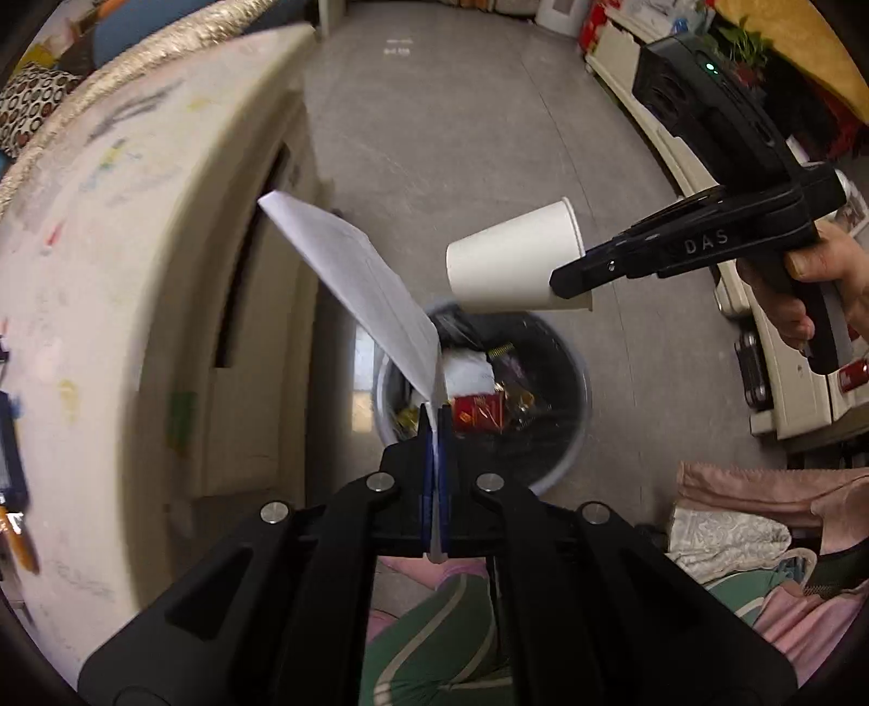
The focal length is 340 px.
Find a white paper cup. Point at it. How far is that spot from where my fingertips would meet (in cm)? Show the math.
Where the fingertips would meet: pixel (435, 427), depth ≈ 13.1 cm
White paper cup: pixel (499, 268), depth ≈ 20.9 cm
Ahead = object depth − fingertip depth = 20.9 − 13.1 = 7.8 cm
Right of the fingertips ≈ 4.1 cm
Down from the fingertips ≈ -8.1 cm
Straight-line distance = √(ahead² + right² + down²) = √(7.8² + 4.1² + (-8.1)²) = 12.0 cm
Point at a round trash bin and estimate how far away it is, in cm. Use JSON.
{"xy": [556, 373], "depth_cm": 38.1}
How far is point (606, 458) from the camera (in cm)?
55.3
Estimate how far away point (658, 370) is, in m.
0.63
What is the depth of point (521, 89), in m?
1.01
